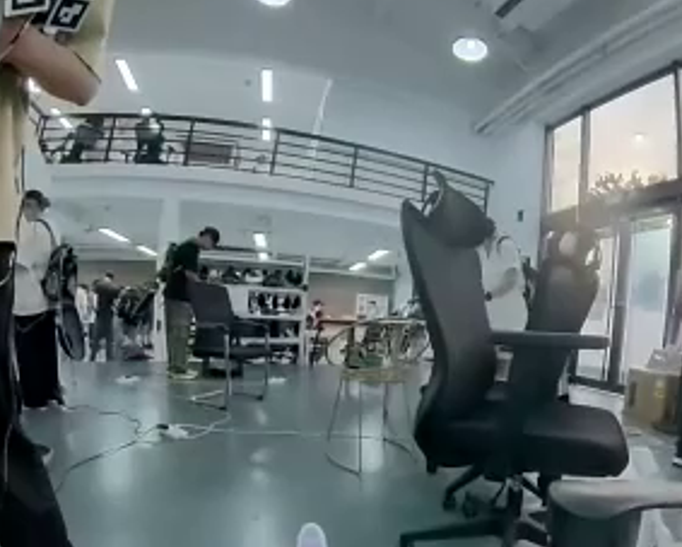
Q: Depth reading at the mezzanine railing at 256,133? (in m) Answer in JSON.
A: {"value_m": 6.21}
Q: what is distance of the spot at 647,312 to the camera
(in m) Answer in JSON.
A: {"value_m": 3.21}
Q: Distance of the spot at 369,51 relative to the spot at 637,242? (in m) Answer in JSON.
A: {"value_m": 4.96}
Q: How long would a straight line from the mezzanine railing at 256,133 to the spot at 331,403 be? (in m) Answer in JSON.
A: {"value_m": 4.75}
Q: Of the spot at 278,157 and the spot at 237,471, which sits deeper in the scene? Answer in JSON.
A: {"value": "spot at 278,157"}
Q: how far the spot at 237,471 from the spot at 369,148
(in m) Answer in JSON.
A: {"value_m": 5.43}
